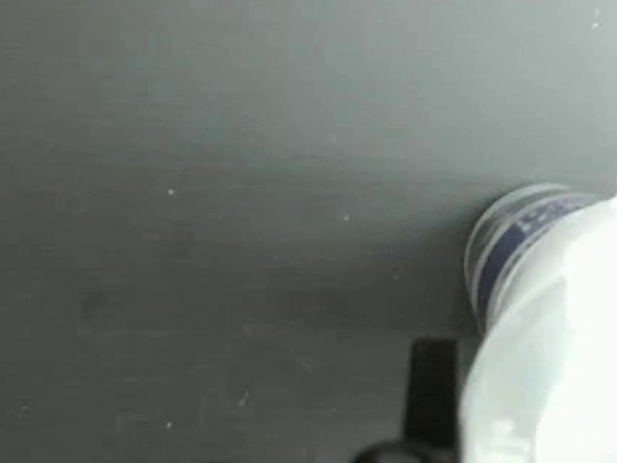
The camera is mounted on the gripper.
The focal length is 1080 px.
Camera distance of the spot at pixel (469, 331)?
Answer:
408 mm
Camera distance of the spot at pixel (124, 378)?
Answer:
424 mm
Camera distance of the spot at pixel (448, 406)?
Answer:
137 mm
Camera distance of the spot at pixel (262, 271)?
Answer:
414 mm
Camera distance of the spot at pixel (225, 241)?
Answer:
414 mm
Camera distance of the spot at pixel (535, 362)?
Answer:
152 mm
